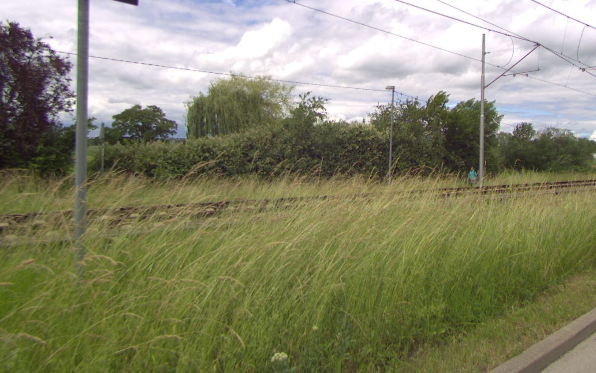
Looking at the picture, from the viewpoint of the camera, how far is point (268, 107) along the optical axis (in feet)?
191

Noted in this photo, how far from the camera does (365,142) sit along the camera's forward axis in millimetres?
28345

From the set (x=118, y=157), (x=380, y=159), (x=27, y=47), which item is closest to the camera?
(x=27, y=47)

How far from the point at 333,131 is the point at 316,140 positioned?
2.33m

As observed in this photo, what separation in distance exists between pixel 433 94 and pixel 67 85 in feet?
89.5

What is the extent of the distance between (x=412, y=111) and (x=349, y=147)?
7253mm

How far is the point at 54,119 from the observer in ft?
63.6

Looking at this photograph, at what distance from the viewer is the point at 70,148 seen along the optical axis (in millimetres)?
18287

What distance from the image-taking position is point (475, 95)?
37.5 metres

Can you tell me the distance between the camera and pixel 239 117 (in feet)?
168

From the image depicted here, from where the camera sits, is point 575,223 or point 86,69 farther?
point 575,223

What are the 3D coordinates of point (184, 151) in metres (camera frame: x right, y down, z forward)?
(-5.52, -1.69, 21.59)

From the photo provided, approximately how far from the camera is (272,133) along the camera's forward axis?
25.4 metres

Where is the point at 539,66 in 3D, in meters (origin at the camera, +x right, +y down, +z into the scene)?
(12.63, -5.98, 21.97)

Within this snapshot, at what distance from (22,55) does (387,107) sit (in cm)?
2317

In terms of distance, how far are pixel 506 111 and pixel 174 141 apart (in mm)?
26814

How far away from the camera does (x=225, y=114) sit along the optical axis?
50.9 metres

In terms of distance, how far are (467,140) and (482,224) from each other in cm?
3161

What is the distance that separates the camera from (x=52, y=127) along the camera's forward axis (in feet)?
58.9

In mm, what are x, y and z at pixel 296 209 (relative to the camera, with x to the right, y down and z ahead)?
(-5, 241, 4783)

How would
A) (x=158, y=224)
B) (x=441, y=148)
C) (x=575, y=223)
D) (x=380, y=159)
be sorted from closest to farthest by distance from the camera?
(x=575, y=223) < (x=158, y=224) < (x=380, y=159) < (x=441, y=148)

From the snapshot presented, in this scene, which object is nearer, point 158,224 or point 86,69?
point 86,69
